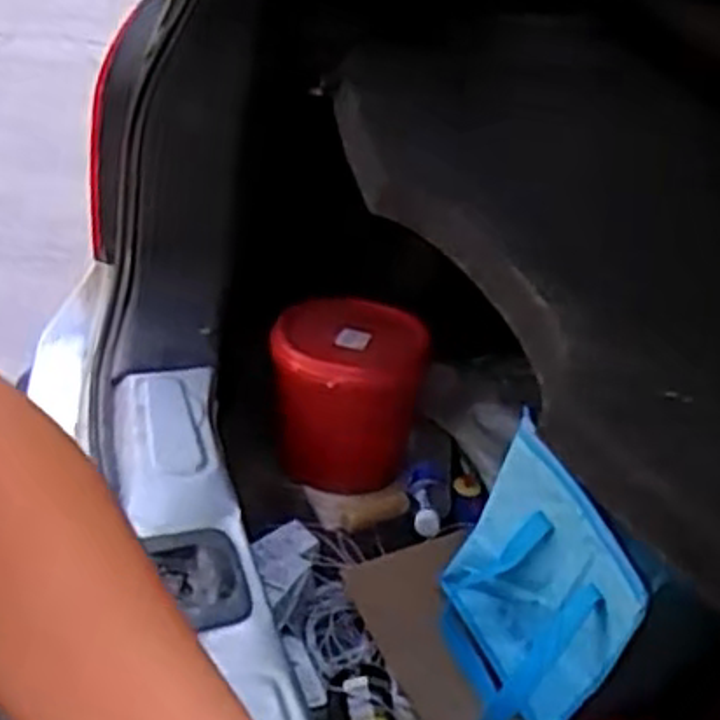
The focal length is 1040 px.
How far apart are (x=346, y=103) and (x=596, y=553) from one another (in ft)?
1.838

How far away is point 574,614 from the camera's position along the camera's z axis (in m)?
1.030

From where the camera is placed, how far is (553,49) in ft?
4.493

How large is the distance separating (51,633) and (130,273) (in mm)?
972

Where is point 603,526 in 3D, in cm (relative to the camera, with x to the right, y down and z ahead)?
(23.7, 16.3, 100.6)

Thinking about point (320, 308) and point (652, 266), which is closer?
point (652, 266)

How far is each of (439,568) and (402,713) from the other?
19.4cm

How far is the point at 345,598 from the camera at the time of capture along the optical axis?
1.215 m

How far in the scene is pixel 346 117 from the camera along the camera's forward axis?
1162 millimetres

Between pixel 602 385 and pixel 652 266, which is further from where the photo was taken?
pixel 652 266

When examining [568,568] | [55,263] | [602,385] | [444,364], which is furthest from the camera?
[55,263]

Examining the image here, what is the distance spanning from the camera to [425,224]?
3.244 feet

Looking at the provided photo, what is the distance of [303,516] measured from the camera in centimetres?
133.7

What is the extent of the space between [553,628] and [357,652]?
230 mm

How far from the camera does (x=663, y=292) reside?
46.63 inches

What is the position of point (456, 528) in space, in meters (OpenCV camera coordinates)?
(0.122, 0.212, 1.294)

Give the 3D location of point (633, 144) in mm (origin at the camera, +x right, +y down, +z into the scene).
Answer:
(325, -256, 1243)

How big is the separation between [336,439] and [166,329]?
0.864 feet

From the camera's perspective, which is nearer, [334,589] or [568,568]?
[568,568]

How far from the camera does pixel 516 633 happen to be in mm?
1121

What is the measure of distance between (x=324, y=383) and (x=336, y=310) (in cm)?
14.9

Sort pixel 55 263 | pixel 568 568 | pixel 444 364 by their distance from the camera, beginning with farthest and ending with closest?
pixel 55 263
pixel 444 364
pixel 568 568

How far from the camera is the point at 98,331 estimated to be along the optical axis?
128.2cm
